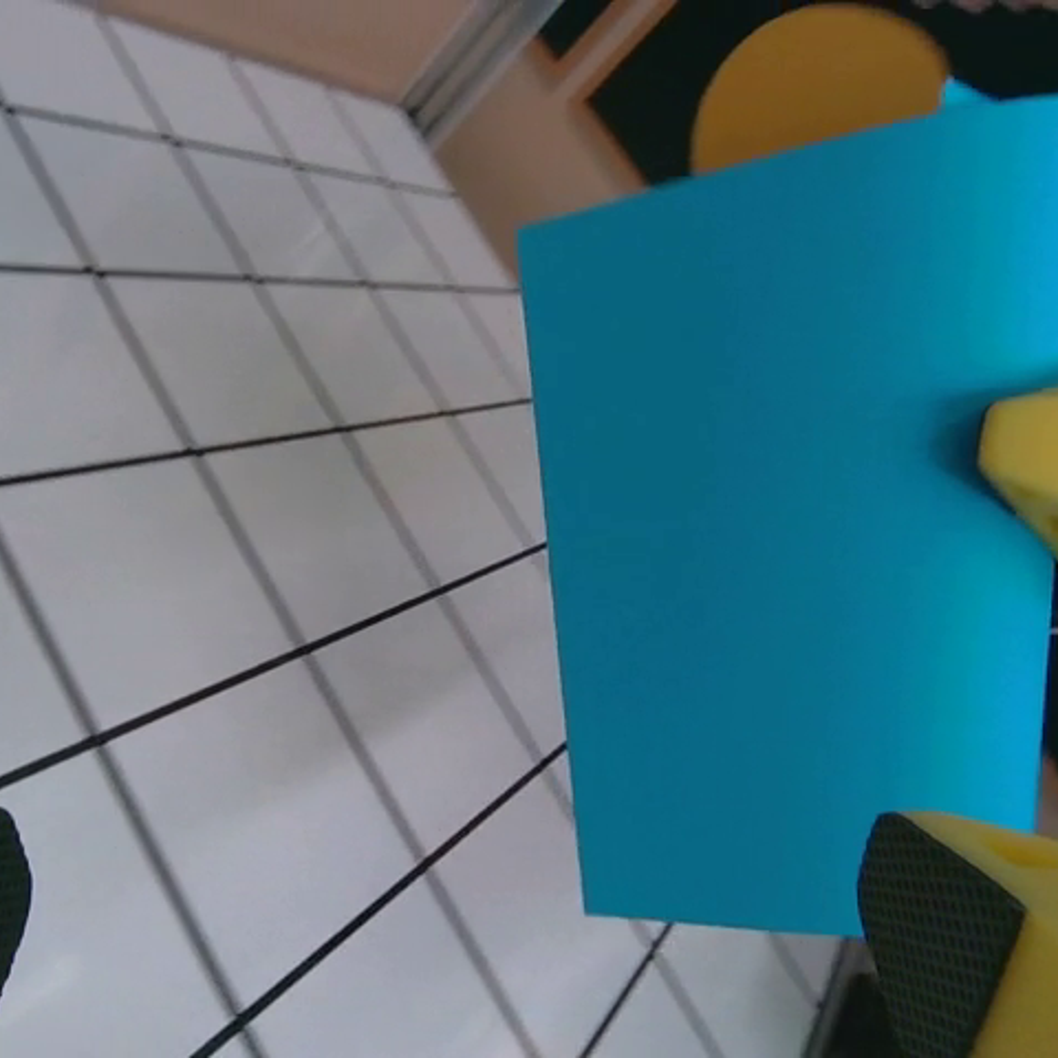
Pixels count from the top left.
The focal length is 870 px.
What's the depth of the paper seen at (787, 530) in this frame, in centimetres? 21 cm
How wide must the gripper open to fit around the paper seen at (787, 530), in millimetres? 114 mm
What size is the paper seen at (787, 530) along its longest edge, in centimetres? 19 cm
